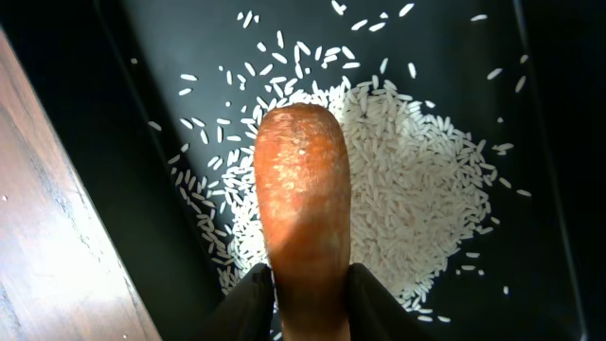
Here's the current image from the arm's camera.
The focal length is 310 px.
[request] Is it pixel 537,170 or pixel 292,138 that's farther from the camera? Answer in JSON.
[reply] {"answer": "pixel 537,170"}
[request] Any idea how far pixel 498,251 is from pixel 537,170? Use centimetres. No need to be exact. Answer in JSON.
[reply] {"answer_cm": 4}
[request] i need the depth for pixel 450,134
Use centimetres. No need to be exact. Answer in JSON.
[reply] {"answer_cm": 14}
